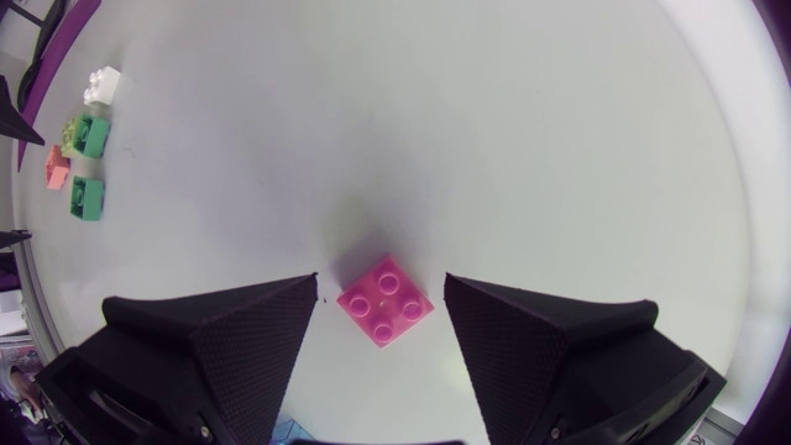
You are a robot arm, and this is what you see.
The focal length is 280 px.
depth from camera for the pink brick at x=383, y=302
122 millimeters
Does the pink brick at x=383, y=302 fit in 10 millimeters of space side to side? Return a boolean.
false
